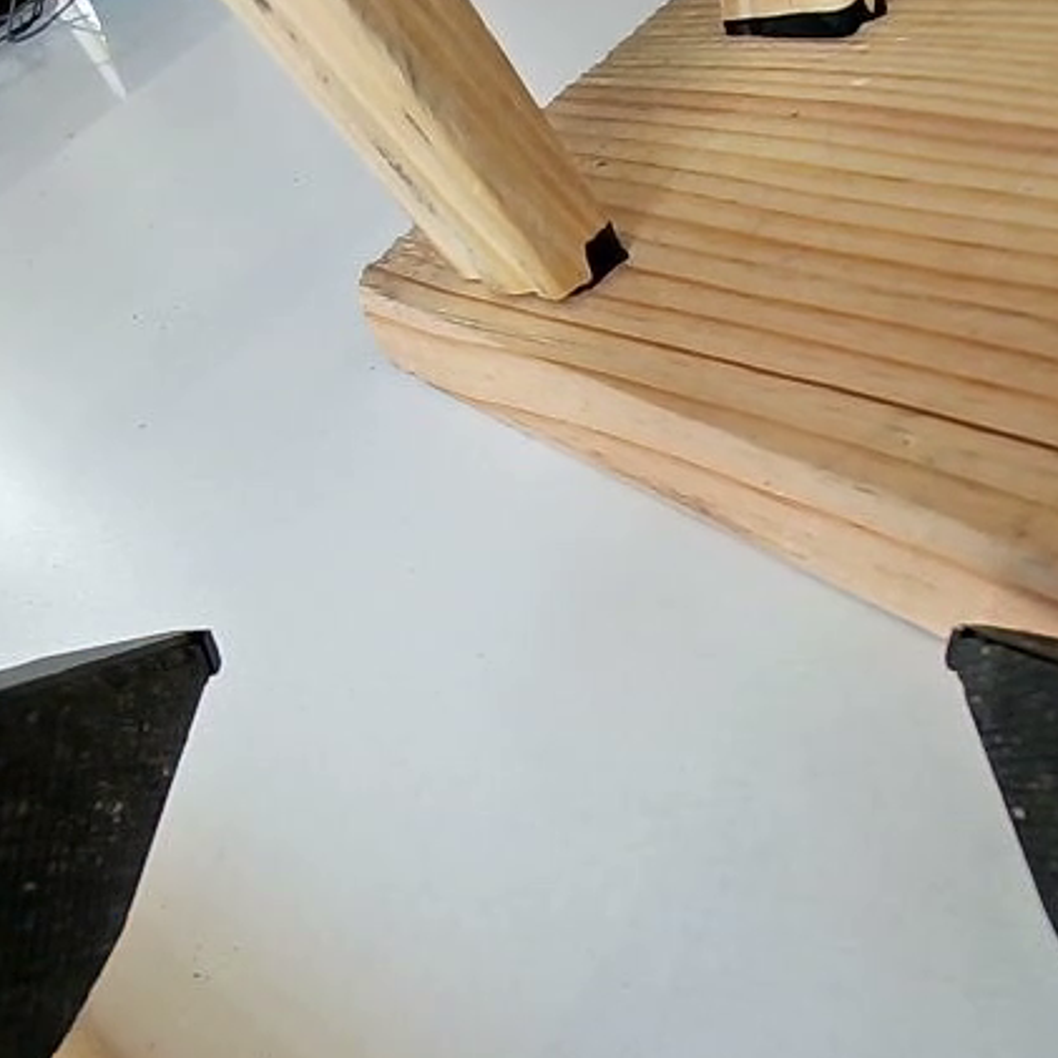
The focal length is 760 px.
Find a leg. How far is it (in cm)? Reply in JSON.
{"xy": [375, 28], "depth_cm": 12.0}
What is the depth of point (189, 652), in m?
0.094
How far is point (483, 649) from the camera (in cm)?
15.1
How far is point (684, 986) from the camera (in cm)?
10.5
